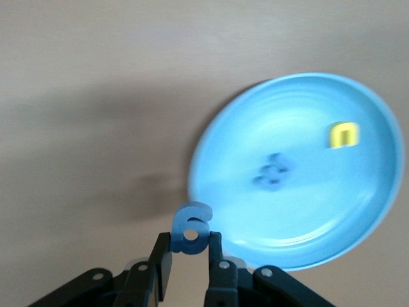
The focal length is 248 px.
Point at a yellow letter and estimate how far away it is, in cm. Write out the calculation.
Location: (344, 135)
Edge pixels: (328, 134), (359, 134)
Size in the image = 359 - 328 = 31 px
Actual size ≈ 2.8 cm
Distance = focal length * actual size / size in the image = 248 * 2.8 / 31 = 22.4 cm
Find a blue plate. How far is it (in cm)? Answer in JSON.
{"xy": [356, 241], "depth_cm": 24.9}
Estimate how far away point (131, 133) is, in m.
0.226
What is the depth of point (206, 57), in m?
0.212
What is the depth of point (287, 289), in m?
0.097
